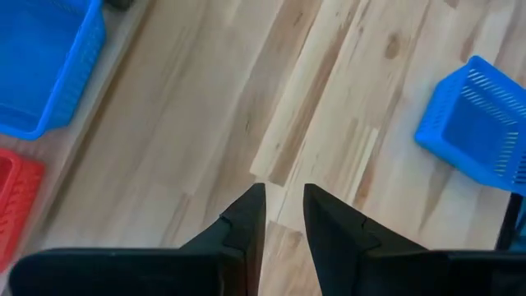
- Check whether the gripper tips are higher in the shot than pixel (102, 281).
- Yes.
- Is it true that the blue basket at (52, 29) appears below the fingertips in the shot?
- No.
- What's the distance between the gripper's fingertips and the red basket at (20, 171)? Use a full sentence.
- The straight-line distance between the gripper tips and the red basket at (20, 171) is 0.178 meters.
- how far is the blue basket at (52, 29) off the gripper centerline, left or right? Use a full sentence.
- With respect to the gripper tips, the lateral displacement of the blue basket at (52, 29) is 0.193 meters left.
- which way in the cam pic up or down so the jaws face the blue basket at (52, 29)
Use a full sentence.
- Going by the hand-eye camera, the hand must shift toward the blue basket at (52, 29) up.
